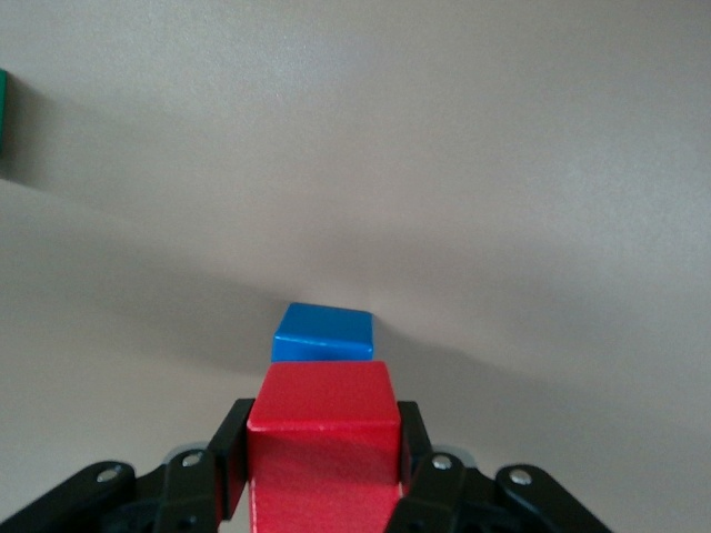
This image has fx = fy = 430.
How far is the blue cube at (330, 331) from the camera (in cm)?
22.4
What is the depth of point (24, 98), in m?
0.23
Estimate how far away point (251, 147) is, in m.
0.23
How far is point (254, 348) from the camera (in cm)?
25.9
